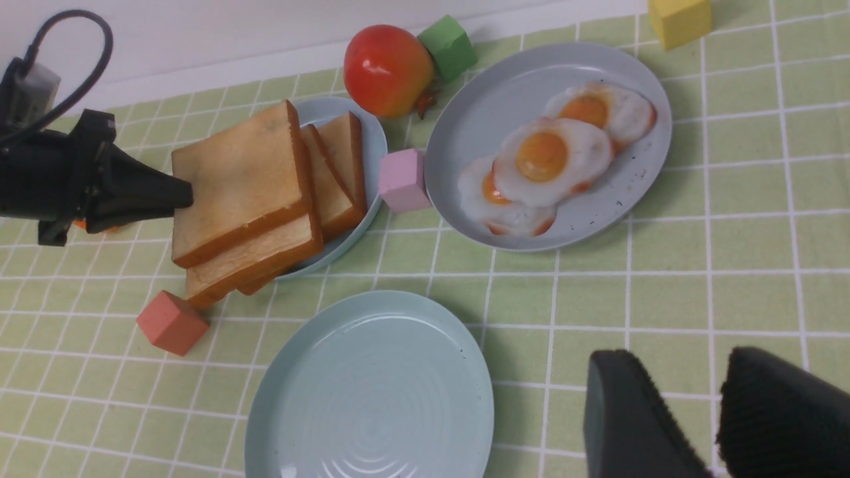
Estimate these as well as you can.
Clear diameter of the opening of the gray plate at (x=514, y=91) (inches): 6.8
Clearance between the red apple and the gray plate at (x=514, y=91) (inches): 0.8
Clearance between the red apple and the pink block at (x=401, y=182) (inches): 1.8
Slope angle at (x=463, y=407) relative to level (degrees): 7
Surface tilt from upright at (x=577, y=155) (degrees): 80
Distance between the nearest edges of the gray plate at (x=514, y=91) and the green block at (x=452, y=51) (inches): 1.3
